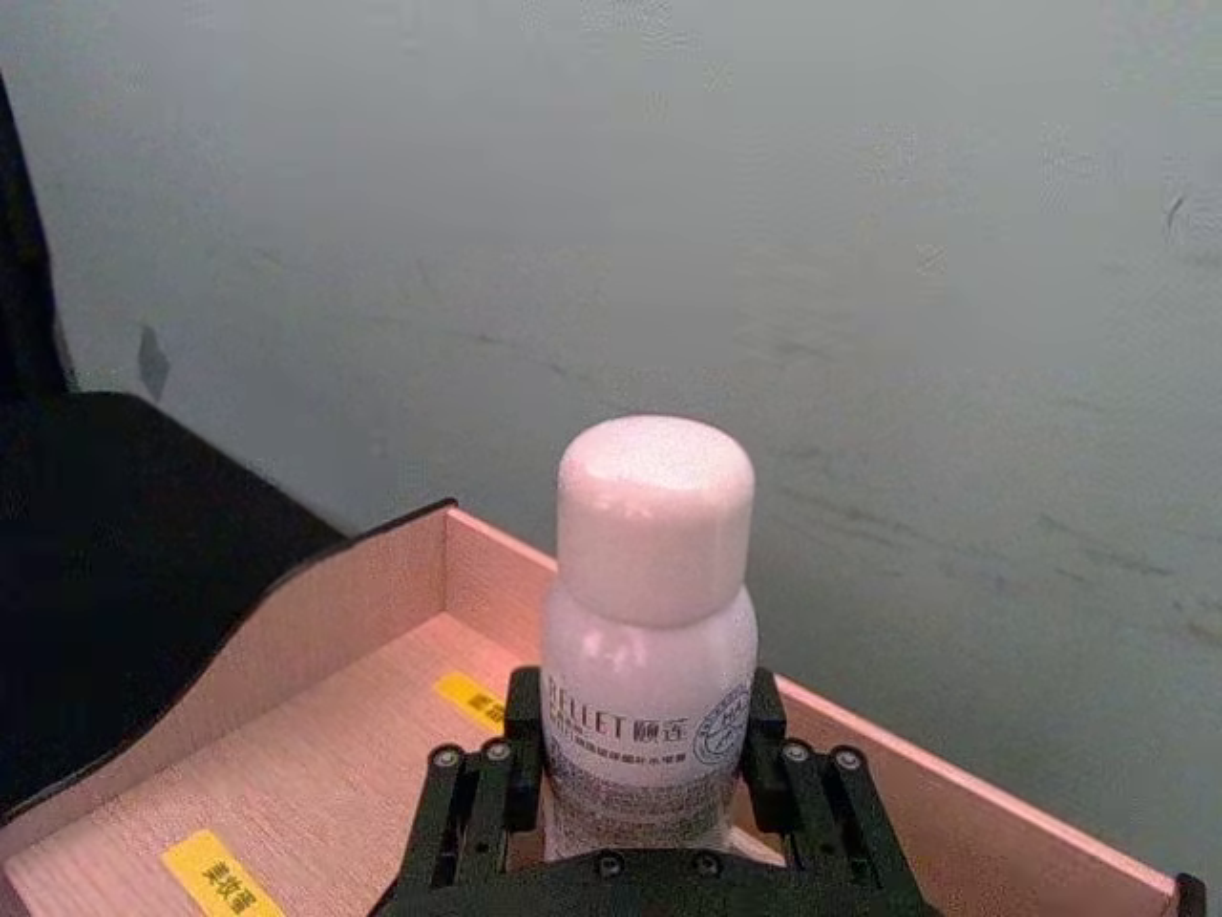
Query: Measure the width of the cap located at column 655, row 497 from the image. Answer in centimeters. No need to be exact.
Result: 3
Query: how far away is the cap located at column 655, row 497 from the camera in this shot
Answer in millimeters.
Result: 112
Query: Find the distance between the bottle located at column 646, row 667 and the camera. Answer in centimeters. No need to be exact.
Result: 12
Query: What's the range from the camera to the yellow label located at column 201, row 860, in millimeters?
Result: 225
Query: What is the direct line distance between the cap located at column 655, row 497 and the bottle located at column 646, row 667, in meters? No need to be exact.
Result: 0.03
